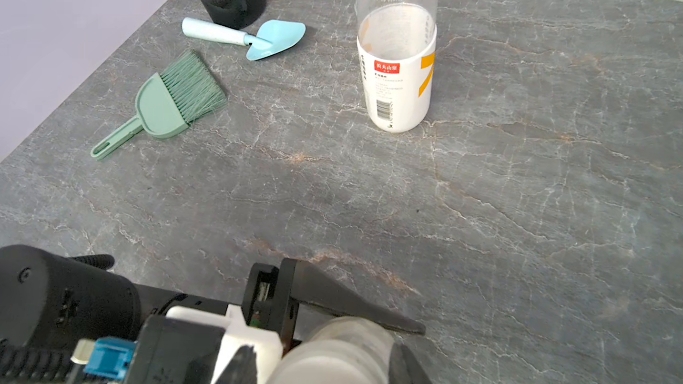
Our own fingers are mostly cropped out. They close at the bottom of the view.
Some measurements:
**The green hand brush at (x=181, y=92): nearer than 200 millimetres to the end effector's fingertips?**
No.

